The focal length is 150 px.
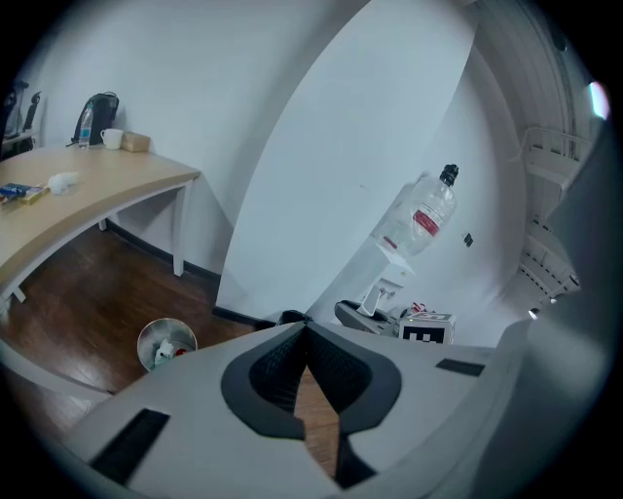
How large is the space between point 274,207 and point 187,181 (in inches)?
19.95

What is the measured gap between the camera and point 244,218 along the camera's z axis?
1.758 ft

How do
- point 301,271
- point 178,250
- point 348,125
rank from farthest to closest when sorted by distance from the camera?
point 178,250 → point 301,271 → point 348,125

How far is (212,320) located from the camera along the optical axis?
2.566 feet

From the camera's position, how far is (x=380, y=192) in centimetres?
53.2

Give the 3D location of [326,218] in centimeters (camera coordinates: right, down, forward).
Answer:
(7.3, -10.5, 56.9)

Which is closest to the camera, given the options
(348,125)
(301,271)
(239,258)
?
(348,125)

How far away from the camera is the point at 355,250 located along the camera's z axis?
666 mm

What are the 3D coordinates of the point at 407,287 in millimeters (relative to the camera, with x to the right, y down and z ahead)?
(1010, 435, 1293)

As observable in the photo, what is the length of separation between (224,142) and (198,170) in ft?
0.672

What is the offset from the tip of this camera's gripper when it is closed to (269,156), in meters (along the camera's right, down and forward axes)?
(-0.136, -0.348, 0.324)

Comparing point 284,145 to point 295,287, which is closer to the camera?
point 284,145

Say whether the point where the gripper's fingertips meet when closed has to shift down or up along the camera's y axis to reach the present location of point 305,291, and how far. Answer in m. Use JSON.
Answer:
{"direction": "down", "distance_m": 0.199}

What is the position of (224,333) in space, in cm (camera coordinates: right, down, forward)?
(-52.0, 55.2, 75.9)

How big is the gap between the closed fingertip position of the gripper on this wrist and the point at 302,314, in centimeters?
82.7

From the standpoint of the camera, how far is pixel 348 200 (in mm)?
539

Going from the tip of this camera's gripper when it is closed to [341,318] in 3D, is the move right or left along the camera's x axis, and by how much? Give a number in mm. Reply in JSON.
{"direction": "right", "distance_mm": 52}

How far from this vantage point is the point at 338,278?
0.990 meters

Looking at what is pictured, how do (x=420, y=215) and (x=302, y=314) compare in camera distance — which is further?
(x=302, y=314)

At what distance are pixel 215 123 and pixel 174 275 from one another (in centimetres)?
102.1

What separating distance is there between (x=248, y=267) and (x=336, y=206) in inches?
18.69

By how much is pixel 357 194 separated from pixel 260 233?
1.352 ft

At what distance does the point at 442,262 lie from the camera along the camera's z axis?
1188 millimetres

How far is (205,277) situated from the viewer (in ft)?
3.150

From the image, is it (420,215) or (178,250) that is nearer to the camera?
(420,215)

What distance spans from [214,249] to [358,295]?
0.935 meters

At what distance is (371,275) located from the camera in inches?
29.16
